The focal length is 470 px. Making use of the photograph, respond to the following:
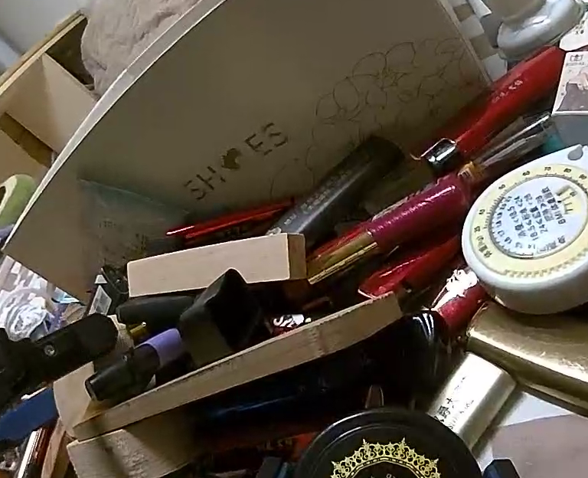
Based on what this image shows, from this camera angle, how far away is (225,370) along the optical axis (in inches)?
5.15

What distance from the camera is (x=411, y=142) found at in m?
0.213

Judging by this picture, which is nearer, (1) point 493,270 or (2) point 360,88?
(1) point 493,270

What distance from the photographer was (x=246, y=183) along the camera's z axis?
0.796 ft

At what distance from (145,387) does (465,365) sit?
5.28 inches

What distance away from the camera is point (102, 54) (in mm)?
1120

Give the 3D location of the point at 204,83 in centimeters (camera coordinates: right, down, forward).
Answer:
(-4.2, -7.1, 20.4)

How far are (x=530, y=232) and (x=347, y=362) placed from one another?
67 millimetres

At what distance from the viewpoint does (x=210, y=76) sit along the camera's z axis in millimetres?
201

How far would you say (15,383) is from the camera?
0.488ft

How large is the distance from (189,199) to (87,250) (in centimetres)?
8.7

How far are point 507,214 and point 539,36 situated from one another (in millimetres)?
123

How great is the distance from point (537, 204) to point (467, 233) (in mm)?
24

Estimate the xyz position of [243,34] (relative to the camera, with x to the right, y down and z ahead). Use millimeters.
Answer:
(-24, -87, 186)

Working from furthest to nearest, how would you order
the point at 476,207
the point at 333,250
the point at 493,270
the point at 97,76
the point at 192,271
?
the point at 97,76, the point at 192,271, the point at 333,250, the point at 476,207, the point at 493,270

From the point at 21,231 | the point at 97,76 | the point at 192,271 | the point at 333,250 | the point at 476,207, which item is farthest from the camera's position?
the point at 97,76

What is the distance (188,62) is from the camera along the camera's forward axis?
196mm

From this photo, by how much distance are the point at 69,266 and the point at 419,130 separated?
0.237 meters

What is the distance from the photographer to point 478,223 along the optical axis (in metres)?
0.141

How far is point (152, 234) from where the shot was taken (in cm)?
26.2

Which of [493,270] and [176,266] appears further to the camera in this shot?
[176,266]

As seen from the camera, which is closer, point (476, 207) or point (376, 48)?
point (476, 207)

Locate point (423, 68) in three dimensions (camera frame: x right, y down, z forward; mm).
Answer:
(51, -75, 188)
